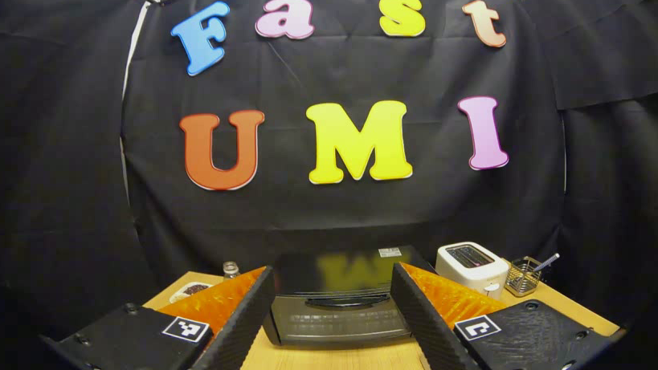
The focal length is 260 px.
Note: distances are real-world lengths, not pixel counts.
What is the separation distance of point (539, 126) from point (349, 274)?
34.17 inches

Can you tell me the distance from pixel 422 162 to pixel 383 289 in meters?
0.513

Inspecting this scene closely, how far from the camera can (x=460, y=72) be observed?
0.735 metres

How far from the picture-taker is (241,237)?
2.541ft

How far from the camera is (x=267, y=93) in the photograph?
76.0cm

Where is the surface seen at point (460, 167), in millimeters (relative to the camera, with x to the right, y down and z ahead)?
(424, -55, 754)

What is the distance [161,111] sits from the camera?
0.712 metres

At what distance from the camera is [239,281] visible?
13.0cm

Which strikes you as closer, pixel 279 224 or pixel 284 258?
pixel 284 258

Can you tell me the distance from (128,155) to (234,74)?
493 millimetres

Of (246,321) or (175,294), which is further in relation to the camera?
(175,294)

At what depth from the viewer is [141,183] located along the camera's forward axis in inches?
28.57

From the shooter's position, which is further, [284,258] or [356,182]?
[356,182]

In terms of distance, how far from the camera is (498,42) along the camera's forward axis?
0.686 meters

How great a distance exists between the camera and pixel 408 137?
30.47 inches

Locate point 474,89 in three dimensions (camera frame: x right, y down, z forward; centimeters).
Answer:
(50.9, -36.3, 73.8)

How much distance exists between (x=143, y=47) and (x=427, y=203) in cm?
121.8
